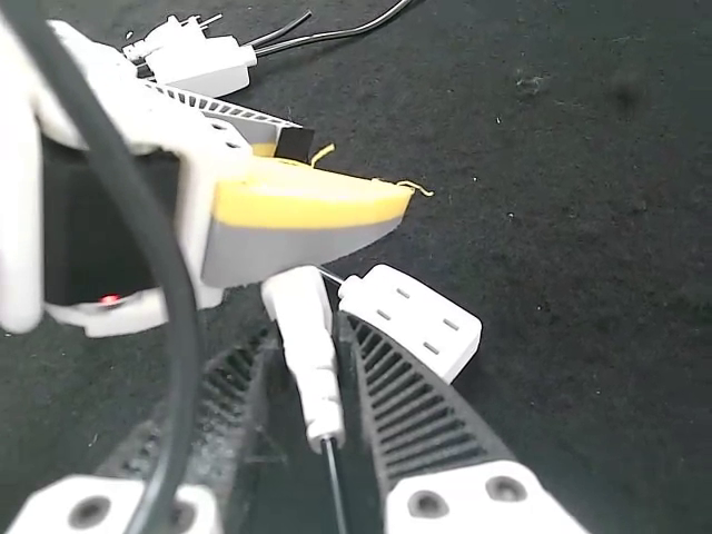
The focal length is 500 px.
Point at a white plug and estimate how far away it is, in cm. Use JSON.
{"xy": [302, 306], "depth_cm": 12.0}
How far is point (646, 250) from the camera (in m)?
0.212
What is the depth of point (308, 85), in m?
0.295
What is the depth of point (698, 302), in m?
0.196
